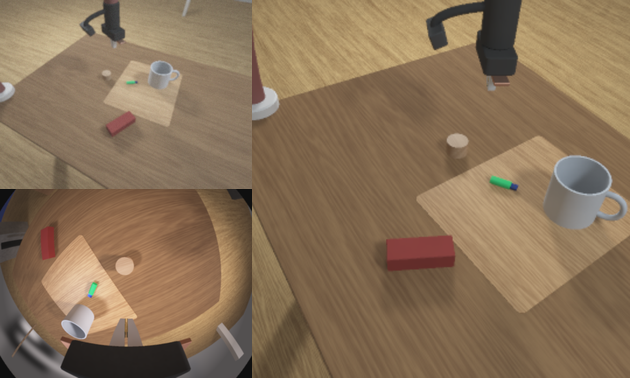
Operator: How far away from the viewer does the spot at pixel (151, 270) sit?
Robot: 218mm
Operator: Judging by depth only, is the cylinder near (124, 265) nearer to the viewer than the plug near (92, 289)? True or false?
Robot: True
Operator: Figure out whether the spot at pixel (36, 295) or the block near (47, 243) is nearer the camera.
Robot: The block near (47, 243)
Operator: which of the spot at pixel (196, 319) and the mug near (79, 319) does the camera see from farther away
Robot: The spot at pixel (196, 319)
